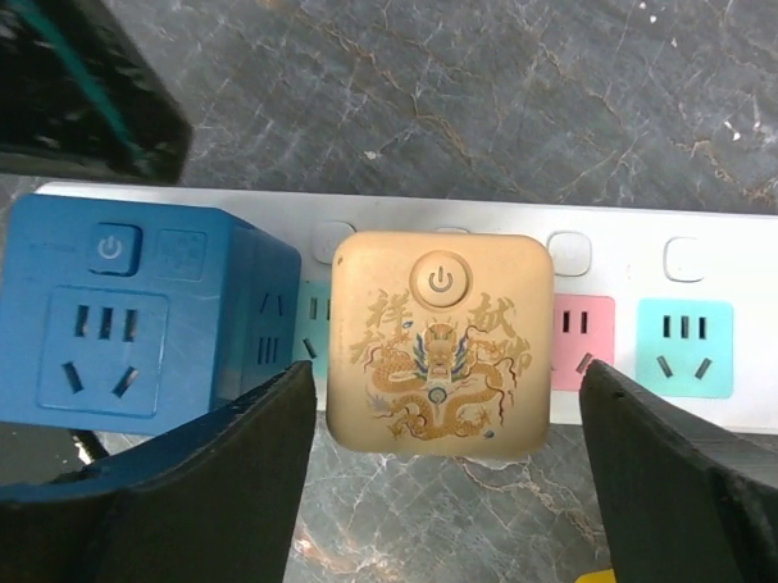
In relation to the tan dragon-printed cube plug located at (438, 340), is the white power strip located at (759, 295) right or left in the image?
Right.

is the blue cube located at (105, 327) too far away for the fingertips if they can only reach 6 inches? (yes/no)
No.

